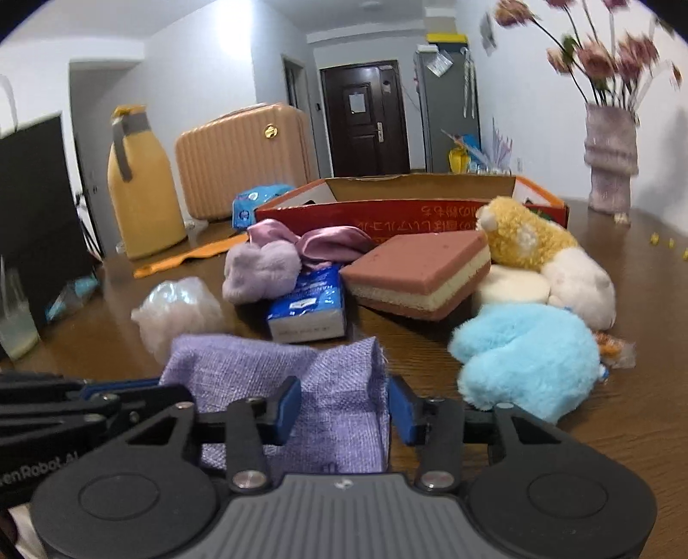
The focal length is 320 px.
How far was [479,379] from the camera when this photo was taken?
0.142 meters

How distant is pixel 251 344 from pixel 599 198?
2.359 feet

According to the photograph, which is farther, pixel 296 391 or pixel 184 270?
pixel 184 270

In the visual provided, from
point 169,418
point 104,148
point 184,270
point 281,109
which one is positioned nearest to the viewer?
point 169,418

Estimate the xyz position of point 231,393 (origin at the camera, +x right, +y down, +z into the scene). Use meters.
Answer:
(-0.057, 0.041, 0.148)

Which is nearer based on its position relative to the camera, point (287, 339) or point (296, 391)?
point (296, 391)

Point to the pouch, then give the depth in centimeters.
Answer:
[336,387], 14.5 centimeters

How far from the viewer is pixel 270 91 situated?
2564 millimetres

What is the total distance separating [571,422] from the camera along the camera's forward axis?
0.426 feet

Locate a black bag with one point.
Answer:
(35, 215)

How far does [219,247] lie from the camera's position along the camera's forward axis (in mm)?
472

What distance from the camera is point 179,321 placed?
0.625ft

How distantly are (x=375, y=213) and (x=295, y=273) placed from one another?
0.118m

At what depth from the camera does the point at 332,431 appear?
13.4cm

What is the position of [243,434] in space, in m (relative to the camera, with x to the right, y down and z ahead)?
(-0.026, 0.032, 0.074)

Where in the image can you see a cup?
(15,318)

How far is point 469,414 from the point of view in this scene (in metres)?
0.089

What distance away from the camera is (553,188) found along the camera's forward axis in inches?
46.44

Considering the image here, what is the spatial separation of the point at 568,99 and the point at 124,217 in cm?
152.8

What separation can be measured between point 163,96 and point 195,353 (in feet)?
11.857

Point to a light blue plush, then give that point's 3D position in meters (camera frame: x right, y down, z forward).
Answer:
[529,357], at (0.089, 0.023, 0.135)

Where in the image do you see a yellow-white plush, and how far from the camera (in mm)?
(525,237), 207 mm
